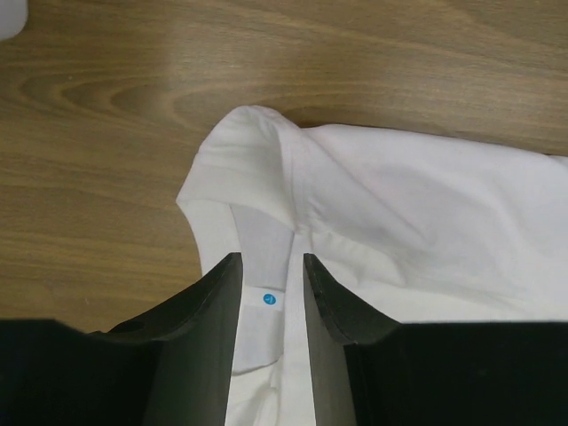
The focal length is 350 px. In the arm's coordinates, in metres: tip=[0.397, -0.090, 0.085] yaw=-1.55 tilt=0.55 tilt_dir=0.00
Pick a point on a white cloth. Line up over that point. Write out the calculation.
White cloth: at (438, 228)
Going straight down, the gripper lands at: (275, 212)
Gap right in the image ≈ 0.099 m
Gap up in the image ≈ -0.009 m
Image right, in the arm's axes = (cos(yaw), sin(yaw)) = (cos(-1.55), sin(-1.55)) = (0.021, -1.000)
Image up, in the arm's axes = (-sin(yaw), cos(yaw)) = (1.000, 0.021)
Move = gap right · image right + gap up · image up = 0.099 · (0.021, -1.000) + (-0.009) · (1.000, 0.021) = (-0.007, -0.099) m
Goal = tip + move = (0.397, -0.090) + (-0.007, -0.099) = (0.390, -0.189) m
Length of the move = √((-0.007)² + (-0.099)²) = 0.099 m
Already lined up (within 0.02 m)? 0.099 ≥ 0.02, so no
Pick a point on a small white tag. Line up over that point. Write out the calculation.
Small white tag: at (255, 296)
Going straight down, the gripper lands at: (275, 212)
Gap right in the image ≈ -0.015 m
Gap up in the image ≈ -0.061 m
Image right, in the arm's axes = (cos(yaw), sin(yaw)) = (cos(-1.55), sin(-1.55)) = (0.021, -1.000)
Image up, in the arm's axes = (-sin(yaw), cos(yaw)) = (1.000, 0.021)
Move = gap right · image right + gap up · image up = -0.015 · (0.021, -1.000) + (-0.061) · (1.000, 0.021) = (-0.061, 0.014) m
Goal = tip + move = (0.397, -0.090) + (-0.061, 0.014) = (0.336, -0.076) m
Length of the move = √((-0.061)² + 0.014²) = 0.063 m
Already lined up (within 0.02 m)? 0.063 ≥ 0.02, so no
